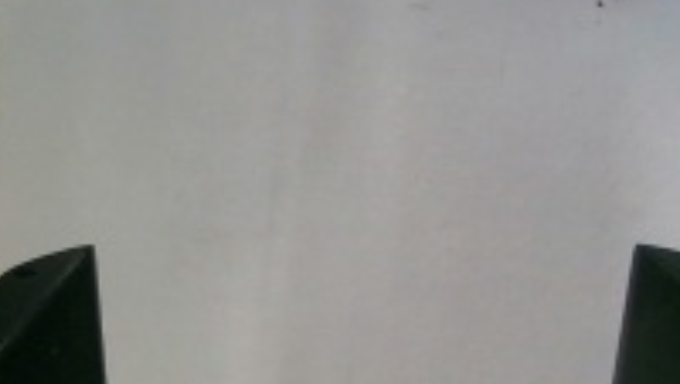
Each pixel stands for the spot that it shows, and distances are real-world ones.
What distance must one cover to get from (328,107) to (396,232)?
4.4cm

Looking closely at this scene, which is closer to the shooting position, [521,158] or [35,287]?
[35,287]

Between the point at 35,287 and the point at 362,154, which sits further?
the point at 362,154

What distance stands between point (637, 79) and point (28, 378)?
21.2cm

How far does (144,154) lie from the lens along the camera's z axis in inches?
8.77

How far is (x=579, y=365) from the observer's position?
9.15 inches

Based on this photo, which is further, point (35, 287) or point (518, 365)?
point (518, 365)

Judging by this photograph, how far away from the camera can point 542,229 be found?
0.765ft

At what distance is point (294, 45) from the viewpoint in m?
0.229

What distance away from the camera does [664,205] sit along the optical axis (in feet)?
0.777

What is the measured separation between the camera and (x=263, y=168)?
0.226 m

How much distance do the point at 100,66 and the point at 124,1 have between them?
2.1 cm

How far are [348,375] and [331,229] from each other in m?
0.045

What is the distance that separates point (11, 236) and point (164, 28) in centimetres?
7.8

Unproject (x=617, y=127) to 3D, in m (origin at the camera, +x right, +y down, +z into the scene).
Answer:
(0.085, -0.019, 0.237)

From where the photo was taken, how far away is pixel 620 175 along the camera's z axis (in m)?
0.236

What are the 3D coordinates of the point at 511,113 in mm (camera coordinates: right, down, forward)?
(52, -24, 234)

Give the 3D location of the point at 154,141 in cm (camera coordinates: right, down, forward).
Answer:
(-5.7, -1.5, 22.3)

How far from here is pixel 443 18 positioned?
0.765 ft

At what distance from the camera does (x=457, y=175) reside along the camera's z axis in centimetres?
23.1

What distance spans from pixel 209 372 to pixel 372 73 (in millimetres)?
104
